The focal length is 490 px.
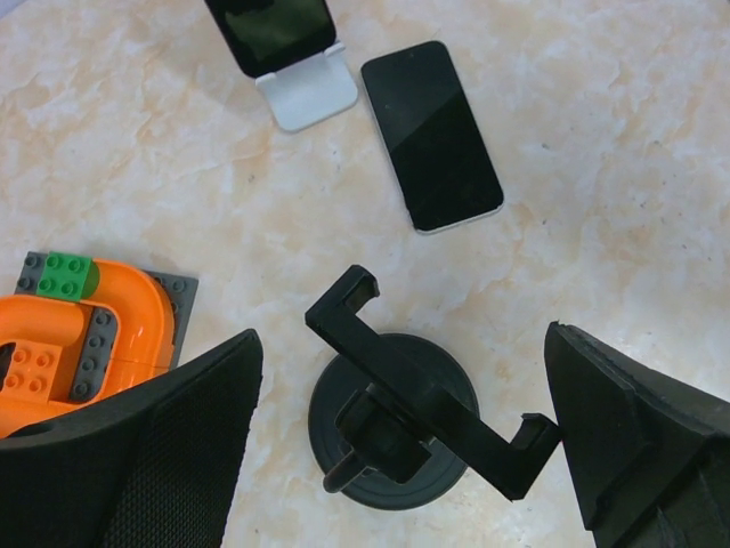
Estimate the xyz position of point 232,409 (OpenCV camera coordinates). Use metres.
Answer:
(-0.031, 0.032, 0.120)

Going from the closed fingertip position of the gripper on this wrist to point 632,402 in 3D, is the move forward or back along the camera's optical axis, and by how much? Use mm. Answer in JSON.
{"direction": "back", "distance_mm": 59}

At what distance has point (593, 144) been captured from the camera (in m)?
0.36

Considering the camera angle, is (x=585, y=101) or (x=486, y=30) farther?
(x=486, y=30)

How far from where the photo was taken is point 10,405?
33.6cm

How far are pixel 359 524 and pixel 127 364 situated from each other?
183 mm

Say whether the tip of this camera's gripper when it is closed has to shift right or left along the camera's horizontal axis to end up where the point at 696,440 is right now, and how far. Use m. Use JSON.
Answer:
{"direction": "right", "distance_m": 0.036}

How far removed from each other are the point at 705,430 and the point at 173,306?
0.34 metres

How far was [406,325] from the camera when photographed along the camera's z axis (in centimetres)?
34.4

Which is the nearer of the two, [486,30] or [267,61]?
[267,61]

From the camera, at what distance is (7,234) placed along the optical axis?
0.40 meters

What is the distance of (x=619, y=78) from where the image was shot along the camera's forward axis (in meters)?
0.36

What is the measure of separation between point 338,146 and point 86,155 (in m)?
0.20

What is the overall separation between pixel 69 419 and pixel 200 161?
0.34 metres

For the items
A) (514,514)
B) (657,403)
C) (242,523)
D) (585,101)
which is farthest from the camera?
(585,101)

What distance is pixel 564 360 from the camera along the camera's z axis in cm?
12.8

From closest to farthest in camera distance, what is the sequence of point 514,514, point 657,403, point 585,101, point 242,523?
point 657,403, point 514,514, point 242,523, point 585,101

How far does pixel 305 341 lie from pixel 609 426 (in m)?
0.27

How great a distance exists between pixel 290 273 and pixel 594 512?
0.28 meters

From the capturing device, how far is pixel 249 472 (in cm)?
33.6

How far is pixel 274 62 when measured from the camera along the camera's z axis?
34.1 cm

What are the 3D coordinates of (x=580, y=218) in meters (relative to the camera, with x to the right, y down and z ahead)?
(0.156, -0.040, 0.345)

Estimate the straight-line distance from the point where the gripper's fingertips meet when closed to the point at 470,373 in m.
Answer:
0.20

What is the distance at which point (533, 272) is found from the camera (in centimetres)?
34.1

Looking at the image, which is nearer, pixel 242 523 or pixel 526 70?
pixel 242 523

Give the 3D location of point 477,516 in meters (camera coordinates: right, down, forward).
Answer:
(0.073, 0.157, 0.312)

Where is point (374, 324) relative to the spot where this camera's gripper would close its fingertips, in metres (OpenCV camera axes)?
(-0.006, 0.016, 0.198)
